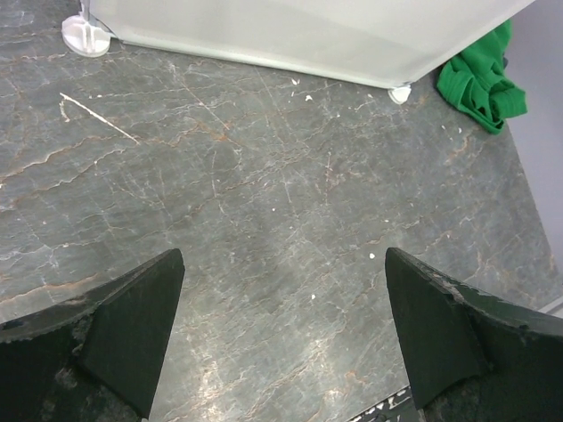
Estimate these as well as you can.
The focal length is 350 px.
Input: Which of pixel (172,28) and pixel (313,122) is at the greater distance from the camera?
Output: pixel (313,122)
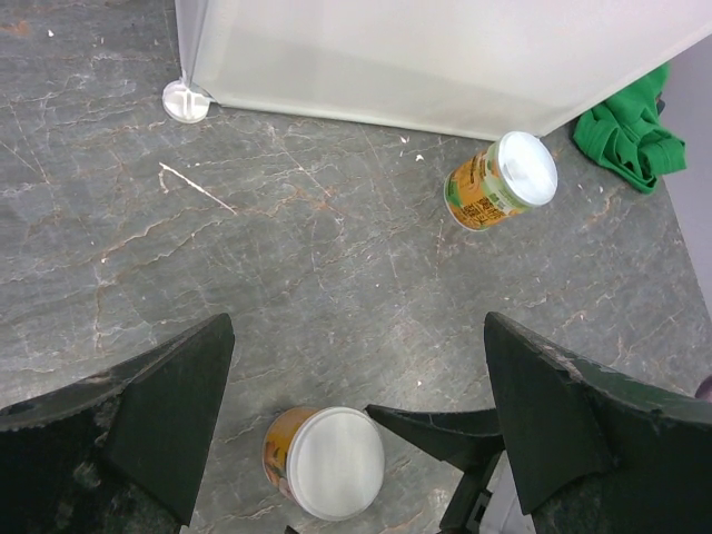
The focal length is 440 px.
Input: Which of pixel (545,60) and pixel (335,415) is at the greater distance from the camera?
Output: pixel (545,60)
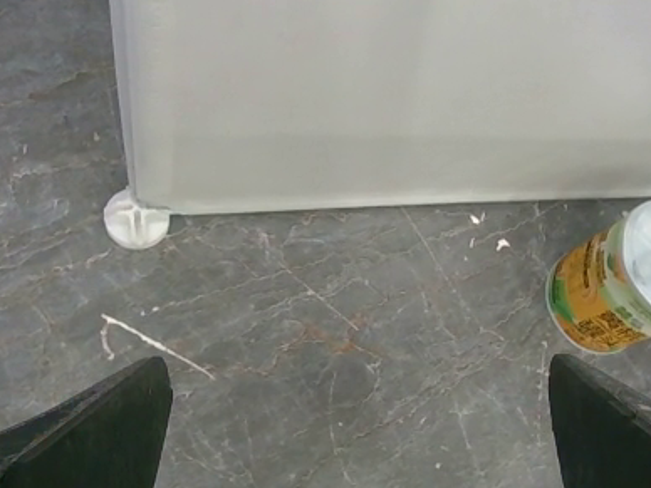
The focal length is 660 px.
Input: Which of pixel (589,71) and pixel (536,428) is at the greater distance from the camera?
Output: pixel (536,428)
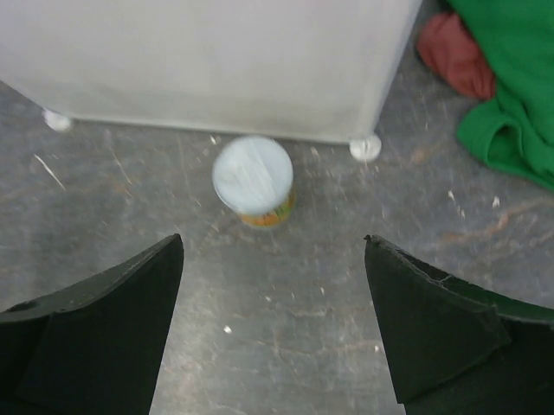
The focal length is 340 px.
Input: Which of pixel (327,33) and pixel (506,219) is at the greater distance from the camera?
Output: pixel (506,219)
